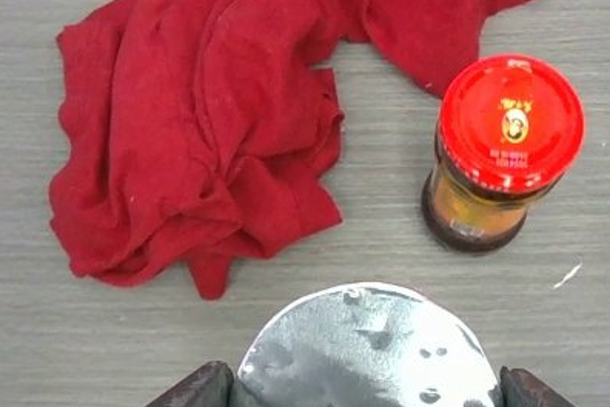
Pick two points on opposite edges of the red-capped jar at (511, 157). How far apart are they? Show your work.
Actual span ≈ 5.9 cm
Edges: (437, 141), (566, 169)
Apparent span = √((566 − 437)² + (169 − 141)²) = 132 px
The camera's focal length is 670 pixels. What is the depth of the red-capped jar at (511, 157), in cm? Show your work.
Distance from the camera = focal length × actual span ÷ apparent span = 670 × 5.9 ÷ 132 = 29.9 cm
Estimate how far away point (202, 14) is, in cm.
40.8
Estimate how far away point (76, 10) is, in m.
0.46
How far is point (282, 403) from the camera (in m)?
0.13
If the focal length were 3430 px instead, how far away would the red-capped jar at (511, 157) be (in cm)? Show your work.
Distance from the camera = focal length × actual span ÷ apparent span = 3430 × 5.9 ÷ 132 = 153.3 cm
